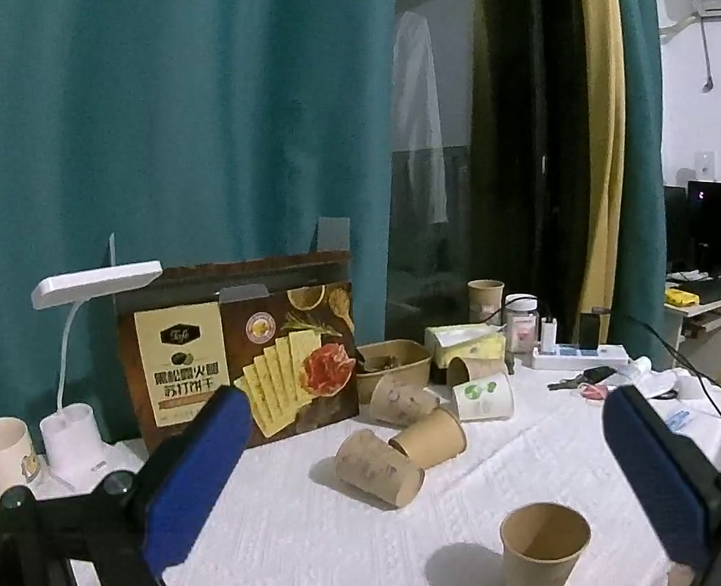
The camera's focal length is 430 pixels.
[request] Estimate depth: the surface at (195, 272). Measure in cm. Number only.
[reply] 49.5
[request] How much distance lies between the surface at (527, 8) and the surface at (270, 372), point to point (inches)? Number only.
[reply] 52.8
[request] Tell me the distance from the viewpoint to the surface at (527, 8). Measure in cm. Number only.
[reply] 111.6
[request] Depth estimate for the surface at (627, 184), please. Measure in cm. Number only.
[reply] 106.6
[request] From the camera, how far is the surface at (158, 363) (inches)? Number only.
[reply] 19.1
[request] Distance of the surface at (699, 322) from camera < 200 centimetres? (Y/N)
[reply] Y
